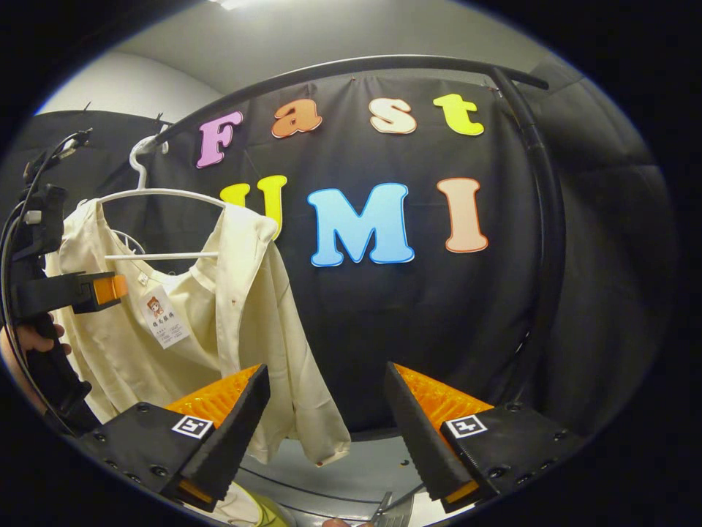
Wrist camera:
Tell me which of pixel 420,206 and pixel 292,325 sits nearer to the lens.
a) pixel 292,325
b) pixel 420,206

a) pixel 292,325

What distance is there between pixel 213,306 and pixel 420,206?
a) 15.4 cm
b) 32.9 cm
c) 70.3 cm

c) 70.3 cm

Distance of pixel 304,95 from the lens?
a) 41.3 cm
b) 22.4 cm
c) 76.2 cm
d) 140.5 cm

c) 76.2 cm

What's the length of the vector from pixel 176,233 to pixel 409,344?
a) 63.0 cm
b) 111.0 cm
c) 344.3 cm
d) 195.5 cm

b) 111.0 cm

